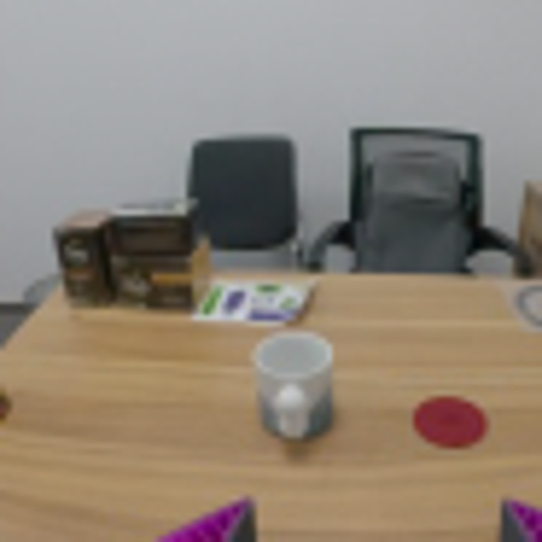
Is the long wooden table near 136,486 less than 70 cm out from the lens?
Yep.

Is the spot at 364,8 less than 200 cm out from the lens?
Yep.

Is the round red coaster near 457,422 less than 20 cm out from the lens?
Nope.

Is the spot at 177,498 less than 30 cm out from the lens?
Nope.

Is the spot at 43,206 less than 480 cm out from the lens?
Yep.

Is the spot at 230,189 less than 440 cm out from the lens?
Yep.

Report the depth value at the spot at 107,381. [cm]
Maybe 69 cm.

